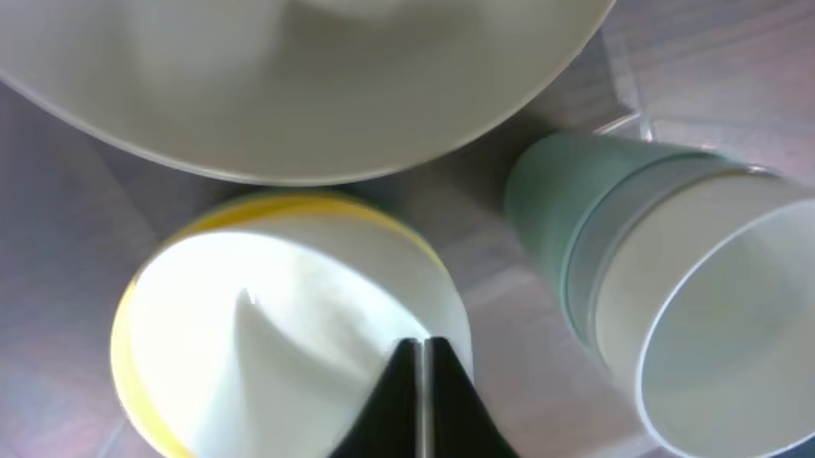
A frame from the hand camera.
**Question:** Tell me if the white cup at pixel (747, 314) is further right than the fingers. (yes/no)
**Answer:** yes

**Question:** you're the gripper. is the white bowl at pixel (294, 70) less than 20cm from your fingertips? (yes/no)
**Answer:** yes

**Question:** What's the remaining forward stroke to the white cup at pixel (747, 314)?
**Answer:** about 5.0cm

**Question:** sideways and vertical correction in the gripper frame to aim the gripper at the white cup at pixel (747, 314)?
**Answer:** right: 10.3cm, then down: 3.1cm

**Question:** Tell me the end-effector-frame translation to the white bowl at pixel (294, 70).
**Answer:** left: 4.7cm, then up: 3.6cm, then forward: 10.1cm

